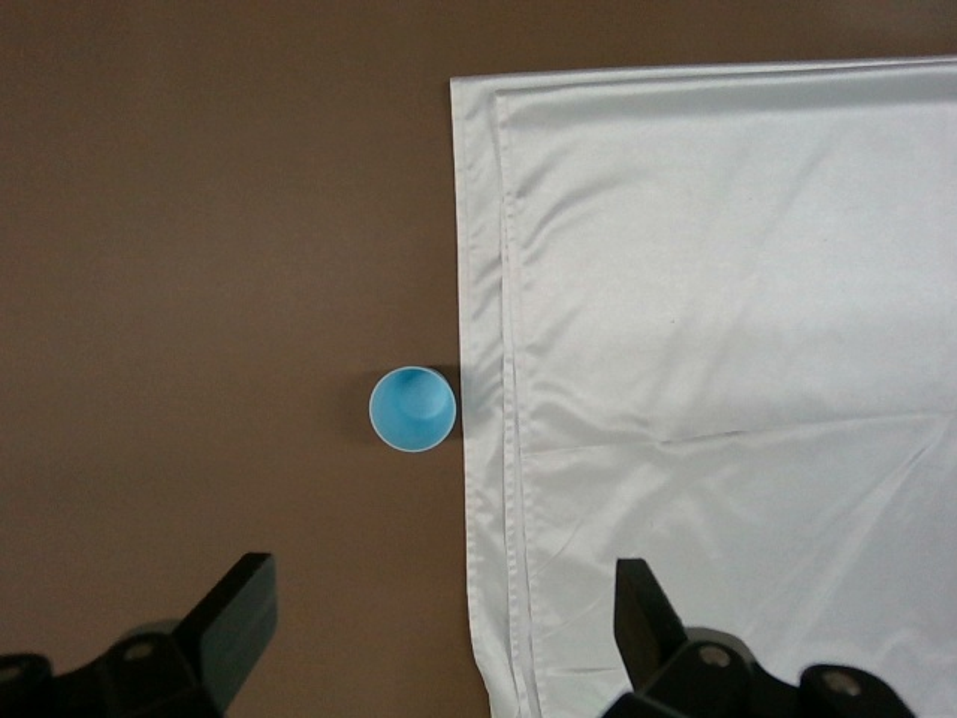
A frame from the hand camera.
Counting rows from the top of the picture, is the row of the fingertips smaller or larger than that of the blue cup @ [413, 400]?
Larger.
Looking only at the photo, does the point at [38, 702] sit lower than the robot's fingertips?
Yes.
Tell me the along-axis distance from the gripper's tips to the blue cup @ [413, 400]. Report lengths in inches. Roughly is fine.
About 17 in.
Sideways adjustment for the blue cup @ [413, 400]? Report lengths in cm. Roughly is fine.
6 cm left.
